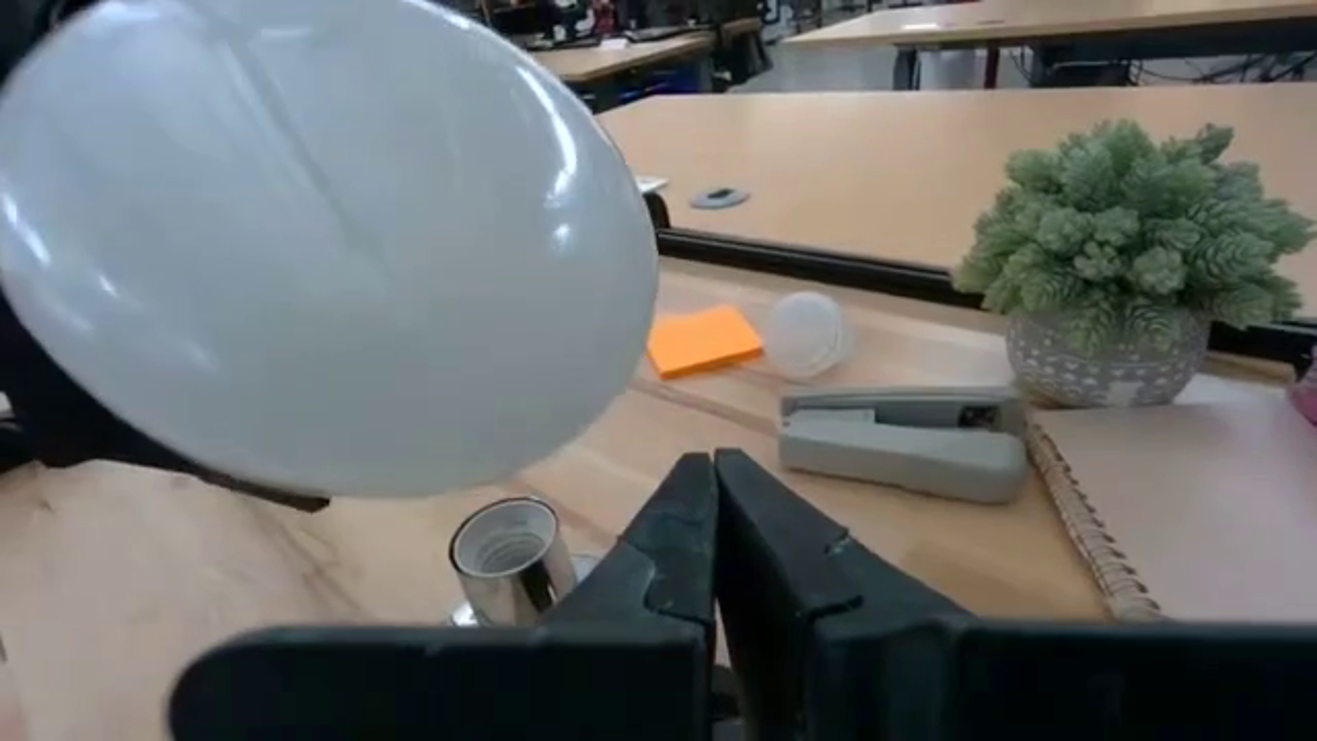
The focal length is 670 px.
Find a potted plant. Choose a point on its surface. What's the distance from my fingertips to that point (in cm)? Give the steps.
Where the fingertips would meet: at (722, 483), depth ≈ 10.9 cm
Potted plant: at (1122, 270), depth ≈ 30.5 cm
Forward = object depth − fingertip depth = 30.5 − 10.9 = 19.6 cm
Right of the fingertips ≈ 20.3 cm
Down from the fingertips ≈ -6.4 cm
Distance = √(forward² + right² + down²) = √(19.6² + 20.3² + (-6.4)²) = 28.9 cm
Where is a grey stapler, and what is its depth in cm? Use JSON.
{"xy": [906, 437], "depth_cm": 33.3}
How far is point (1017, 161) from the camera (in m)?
0.36
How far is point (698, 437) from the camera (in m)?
0.40
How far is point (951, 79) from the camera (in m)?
2.54
